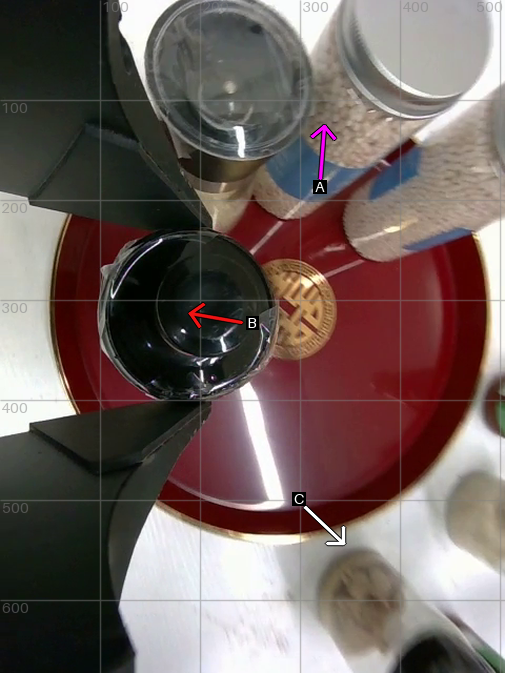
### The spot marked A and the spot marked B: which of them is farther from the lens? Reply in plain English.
Of the spot marked A and the spot marked B, the more distant from the viewpoint is the spot marked A.

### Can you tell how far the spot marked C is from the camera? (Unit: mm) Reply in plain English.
The spot marked C appears at a camera distance of 297 millimeters.

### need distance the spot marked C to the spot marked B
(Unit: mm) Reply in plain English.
The distance separating the spot marked C and the spot marked B is roughly 253 millimeters.

